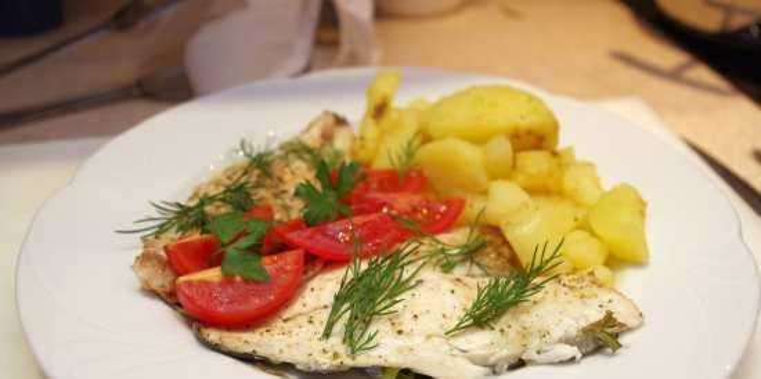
depth of the chopped herb garnish at column 508, row 291: 44.3 cm
the dill sprig at column 193, row 210 distance from viewpoint: 48.8 cm
the roasted potato chunk at column 494, row 118 z distance from camera: 51.1 cm
distance from camera to the sliced cherry tomato at column 347, row 237: 47.3 cm
